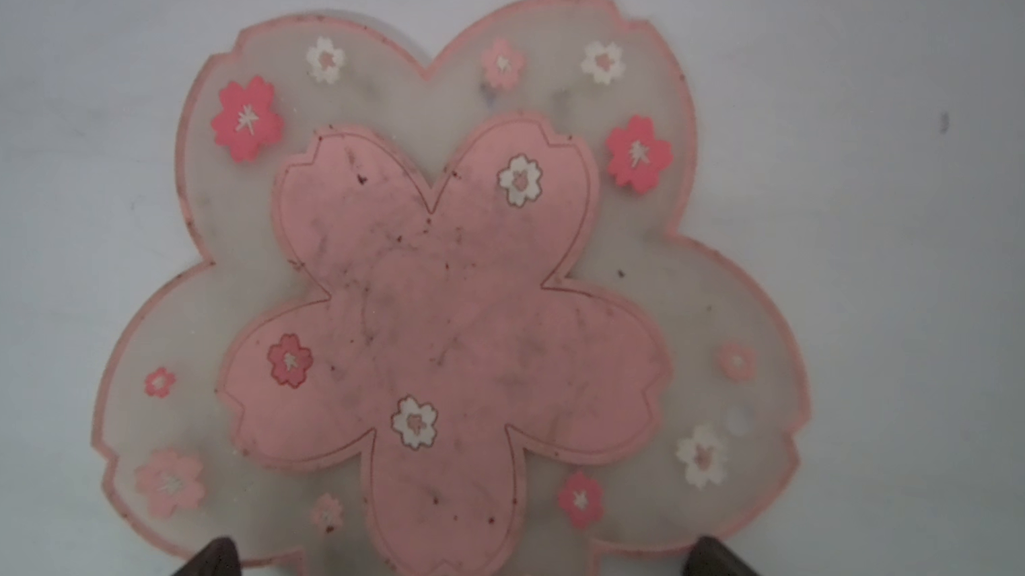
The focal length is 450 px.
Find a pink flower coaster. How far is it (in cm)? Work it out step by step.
Position in the image: (443, 316)
Edge pixels: (179, 554), (691, 103)
Apparent span = sqrt((691 - 179)^2 + (554 - 103)^2) = 682 px
Physical span ≈ 15.3 cm
Depth = focal length * physical span / apparent span = 450 * 15.3 / 682 = 10.1 cm
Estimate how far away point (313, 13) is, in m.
0.111
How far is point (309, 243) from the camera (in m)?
0.106
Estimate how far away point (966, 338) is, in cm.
9.6
